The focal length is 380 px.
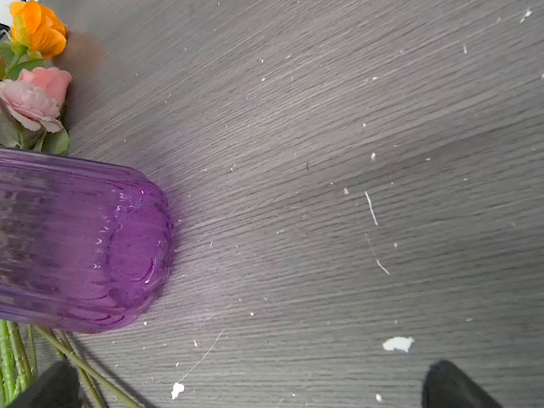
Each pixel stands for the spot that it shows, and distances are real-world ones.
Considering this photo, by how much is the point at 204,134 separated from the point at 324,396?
171 mm

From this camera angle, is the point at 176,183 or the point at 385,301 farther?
the point at 176,183

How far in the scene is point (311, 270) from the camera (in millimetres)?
201

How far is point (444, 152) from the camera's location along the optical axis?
0.569 ft

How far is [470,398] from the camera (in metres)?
0.082

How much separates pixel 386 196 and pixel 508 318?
0.064 m

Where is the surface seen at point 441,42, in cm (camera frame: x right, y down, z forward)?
(8.3, -7.5, 18.3)

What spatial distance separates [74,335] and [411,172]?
28.2 centimetres

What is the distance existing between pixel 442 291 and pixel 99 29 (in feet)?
1.421

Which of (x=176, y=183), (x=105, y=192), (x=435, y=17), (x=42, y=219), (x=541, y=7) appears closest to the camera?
(x=541, y=7)

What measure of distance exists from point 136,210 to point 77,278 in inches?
1.89

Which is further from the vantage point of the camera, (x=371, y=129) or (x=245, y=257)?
(x=245, y=257)

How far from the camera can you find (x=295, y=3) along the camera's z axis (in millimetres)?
246

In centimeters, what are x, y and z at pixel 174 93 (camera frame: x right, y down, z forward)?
(-8.1, -8.6, 30.4)

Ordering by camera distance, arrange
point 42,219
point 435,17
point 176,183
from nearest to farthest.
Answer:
point 435,17, point 42,219, point 176,183

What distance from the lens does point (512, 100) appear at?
0.161m

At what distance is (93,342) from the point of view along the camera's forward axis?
29.5cm

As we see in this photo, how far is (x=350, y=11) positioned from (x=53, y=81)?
13.29 inches

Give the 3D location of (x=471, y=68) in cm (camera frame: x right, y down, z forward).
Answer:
(9.1, -5.9, 17.3)

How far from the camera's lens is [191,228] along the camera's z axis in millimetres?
259

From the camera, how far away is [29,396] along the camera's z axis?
8.1 centimetres

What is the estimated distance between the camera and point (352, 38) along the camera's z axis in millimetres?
214

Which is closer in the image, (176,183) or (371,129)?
(371,129)
